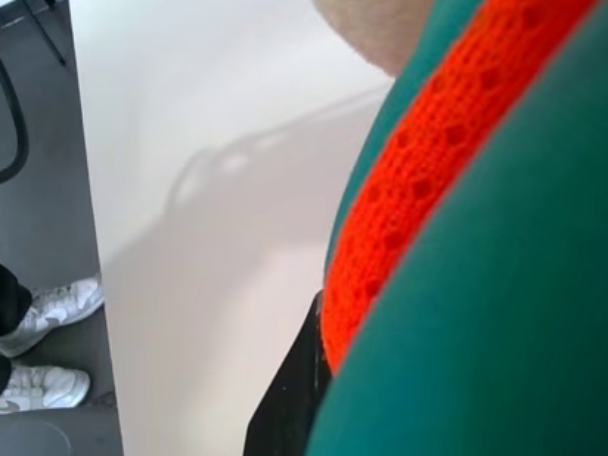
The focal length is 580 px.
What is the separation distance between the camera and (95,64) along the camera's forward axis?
1.442 ft

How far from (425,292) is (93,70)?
1.407 ft

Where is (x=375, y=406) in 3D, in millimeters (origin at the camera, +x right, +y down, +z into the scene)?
(8, 19, 62)

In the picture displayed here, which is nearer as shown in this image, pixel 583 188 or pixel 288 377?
pixel 583 188

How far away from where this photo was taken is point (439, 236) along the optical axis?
2.41 inches

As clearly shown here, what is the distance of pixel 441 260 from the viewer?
0.06 meters

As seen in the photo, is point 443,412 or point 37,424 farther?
point 37,424

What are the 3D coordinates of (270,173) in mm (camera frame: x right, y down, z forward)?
(-18, -30, 327)

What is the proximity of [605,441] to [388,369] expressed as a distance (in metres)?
0.02

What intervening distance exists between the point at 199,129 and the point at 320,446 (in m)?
0.32

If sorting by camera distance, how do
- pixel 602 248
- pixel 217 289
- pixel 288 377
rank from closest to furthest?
pixel 602 248
pixel 288 377
pixel 217 289

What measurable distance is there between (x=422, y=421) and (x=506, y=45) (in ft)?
0.13

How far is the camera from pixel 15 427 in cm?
39.3

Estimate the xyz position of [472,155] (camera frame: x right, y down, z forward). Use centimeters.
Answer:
(1.8, -0.8, 6.2)

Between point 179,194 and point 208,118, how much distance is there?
59 mm

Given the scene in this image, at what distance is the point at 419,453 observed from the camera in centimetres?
5.9

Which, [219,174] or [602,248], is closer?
[602,248]

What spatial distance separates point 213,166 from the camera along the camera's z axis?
0.34 m

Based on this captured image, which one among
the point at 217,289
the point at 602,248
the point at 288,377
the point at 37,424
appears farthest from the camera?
the point at 37,424

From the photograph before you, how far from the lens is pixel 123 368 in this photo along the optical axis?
0.28m

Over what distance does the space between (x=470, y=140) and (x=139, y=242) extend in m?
0.28

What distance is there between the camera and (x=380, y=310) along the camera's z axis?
0.07 m

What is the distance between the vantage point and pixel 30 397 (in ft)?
3.55
